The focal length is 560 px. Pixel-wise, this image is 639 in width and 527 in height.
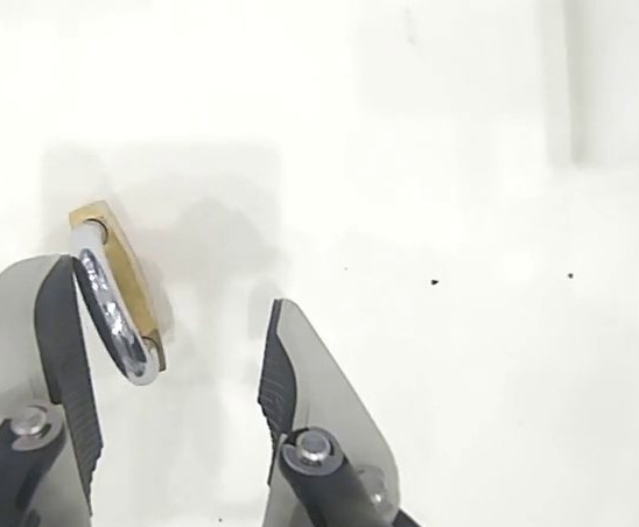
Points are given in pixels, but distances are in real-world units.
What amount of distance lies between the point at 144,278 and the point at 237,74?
65mm

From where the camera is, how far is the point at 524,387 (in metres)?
0.20

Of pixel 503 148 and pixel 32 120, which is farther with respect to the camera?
pixel 503 148

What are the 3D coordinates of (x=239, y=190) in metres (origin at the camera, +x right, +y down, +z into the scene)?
(-0.024, -0.022, 0.169)

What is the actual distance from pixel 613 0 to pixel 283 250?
0.12 meters

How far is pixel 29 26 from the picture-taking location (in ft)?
0.48

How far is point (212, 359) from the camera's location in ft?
0.57

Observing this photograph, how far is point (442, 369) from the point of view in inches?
7.66

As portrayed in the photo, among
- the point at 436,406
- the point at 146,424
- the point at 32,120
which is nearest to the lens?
the point at 32,120

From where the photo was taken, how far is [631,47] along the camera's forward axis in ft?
0.63

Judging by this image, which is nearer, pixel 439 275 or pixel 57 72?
pixel 57 72

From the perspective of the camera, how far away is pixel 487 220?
190 mm

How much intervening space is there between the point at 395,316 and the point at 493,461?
0.215 feet

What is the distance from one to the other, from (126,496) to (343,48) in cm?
15.6

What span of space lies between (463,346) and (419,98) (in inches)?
3.13

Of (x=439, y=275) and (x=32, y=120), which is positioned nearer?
(x=32, y=120)

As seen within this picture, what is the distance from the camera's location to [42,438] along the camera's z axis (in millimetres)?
72

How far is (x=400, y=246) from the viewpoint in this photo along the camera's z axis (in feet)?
0.60

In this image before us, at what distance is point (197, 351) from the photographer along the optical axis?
0.17 m

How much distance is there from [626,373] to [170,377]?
156 mm

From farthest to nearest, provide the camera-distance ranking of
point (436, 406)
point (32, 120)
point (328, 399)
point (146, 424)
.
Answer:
point (436, 406), point (146, 424), point (32, 120), point (328, 399)

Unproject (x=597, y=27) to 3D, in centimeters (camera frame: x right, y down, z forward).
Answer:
(8.0, -6.9, 18.8)

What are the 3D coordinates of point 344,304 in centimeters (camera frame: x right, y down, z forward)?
(0.8, 1.3, 18.3)
